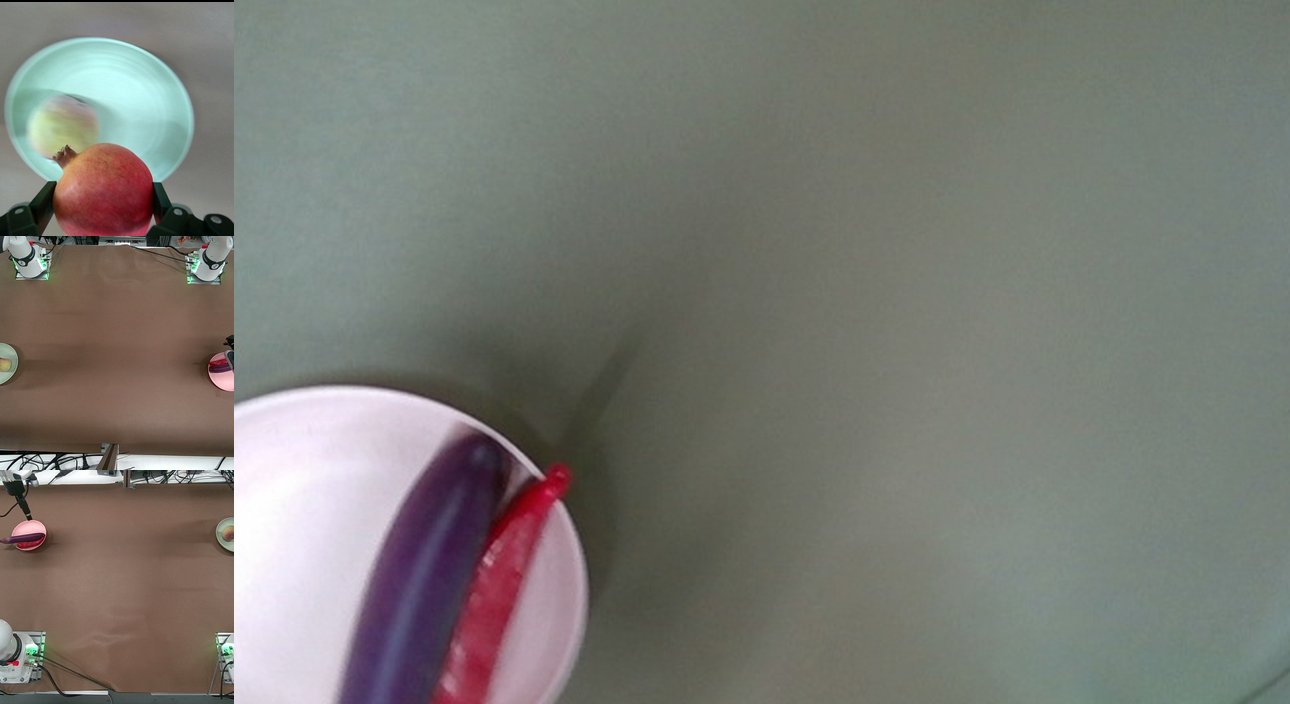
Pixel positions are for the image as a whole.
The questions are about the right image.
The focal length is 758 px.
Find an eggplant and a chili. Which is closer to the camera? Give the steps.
Eggplant: pixel (414, 591), depth ≈ 31.3 cm
Chili: pixel (494, 607), depth ≈ 34.7 cm
Comparison: 31.3 < 34.7
Closer to the camera: eggplant
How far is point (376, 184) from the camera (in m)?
0.31
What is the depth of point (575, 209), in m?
0.34
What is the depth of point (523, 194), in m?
0.33
